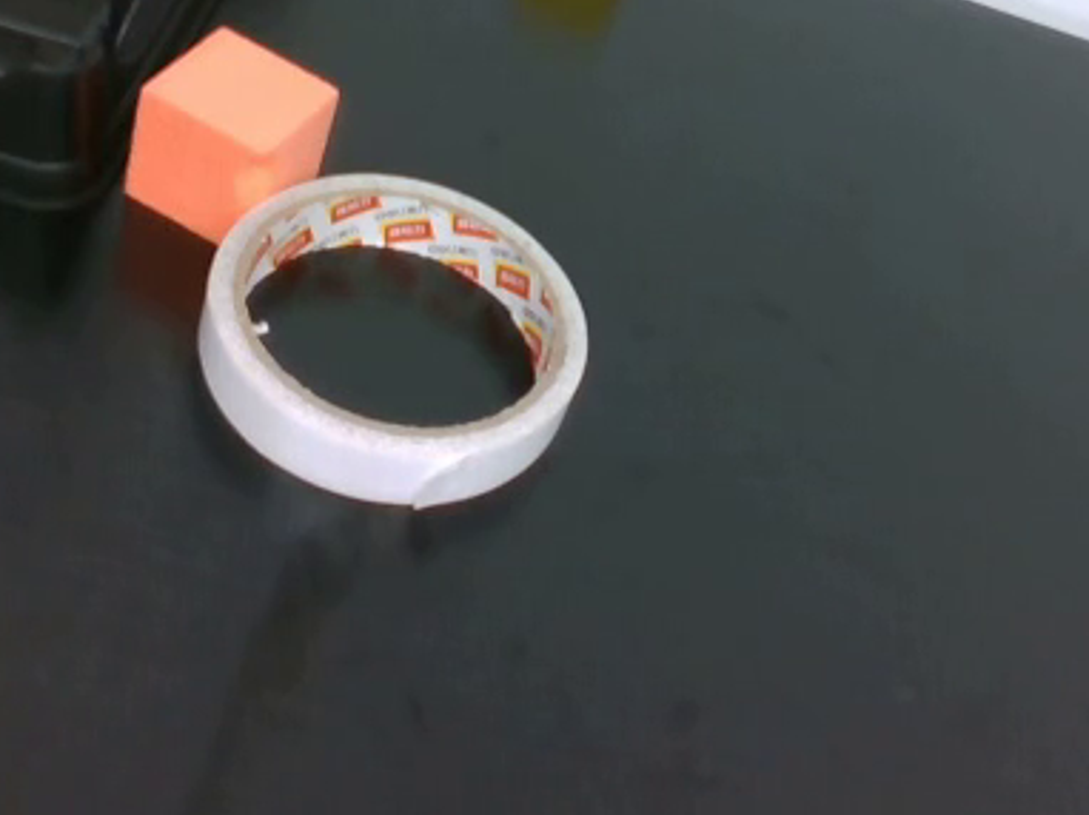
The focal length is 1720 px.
Which thirds line could the tape roll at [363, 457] reach without crossing the centre of the frame: right or left?
left
If the tape roll were slid straight up to the top edge of the photo, would it still be in the right half?
no
